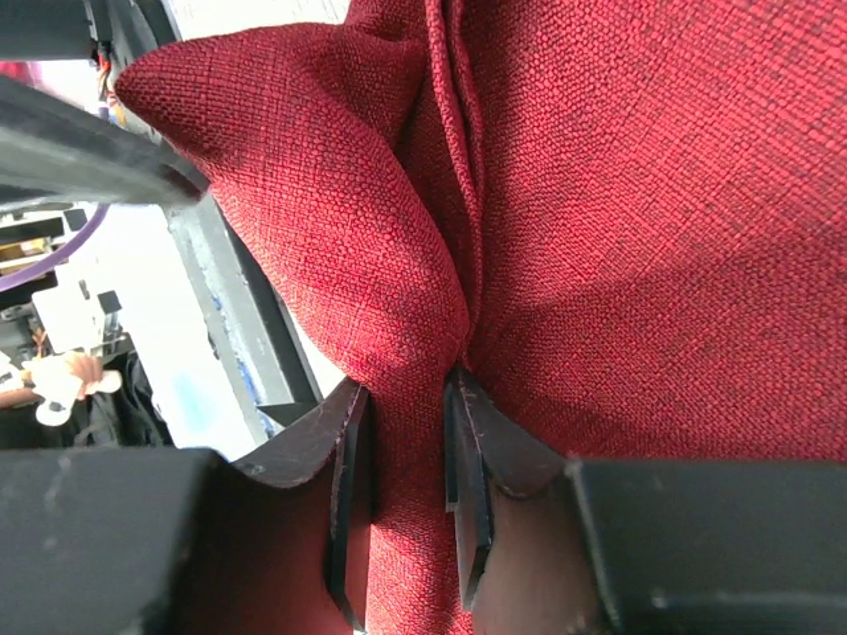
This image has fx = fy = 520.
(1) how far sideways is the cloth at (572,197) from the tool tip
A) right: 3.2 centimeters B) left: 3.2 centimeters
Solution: A) right: 3.2 centimeters
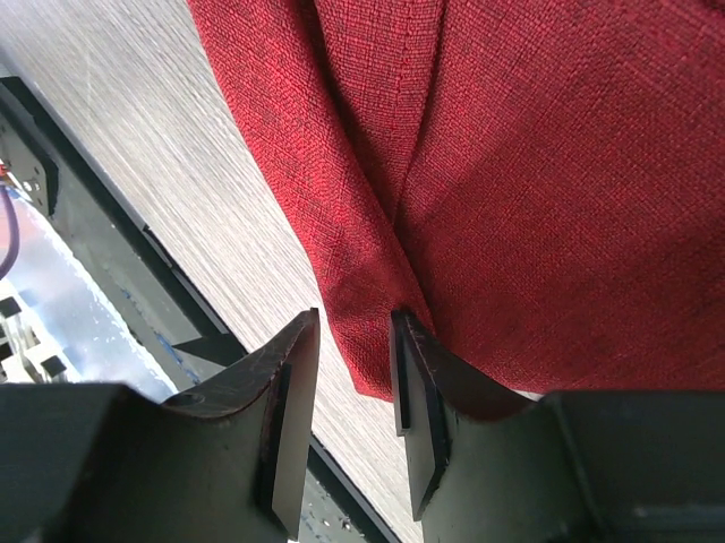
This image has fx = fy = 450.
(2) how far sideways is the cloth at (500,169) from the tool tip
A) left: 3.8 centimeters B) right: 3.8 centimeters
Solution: B) right: 3.8 centimeters
